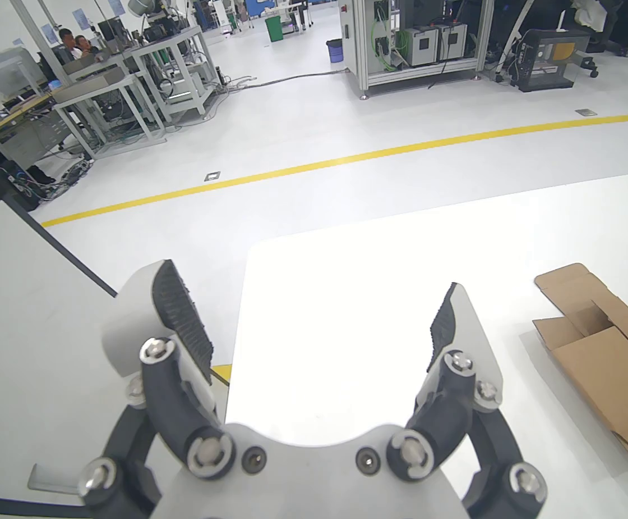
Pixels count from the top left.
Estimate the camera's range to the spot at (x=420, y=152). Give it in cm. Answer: approx. 182 cm
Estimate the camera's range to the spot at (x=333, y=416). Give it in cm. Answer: approx. 28 cm
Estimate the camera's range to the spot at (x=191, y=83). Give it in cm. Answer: approx. 294 cm
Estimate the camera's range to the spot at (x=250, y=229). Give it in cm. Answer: approx. 161 cm
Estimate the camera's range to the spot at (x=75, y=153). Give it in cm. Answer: approx. 319 cm
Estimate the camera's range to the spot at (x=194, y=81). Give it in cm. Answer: approx. 306 cm
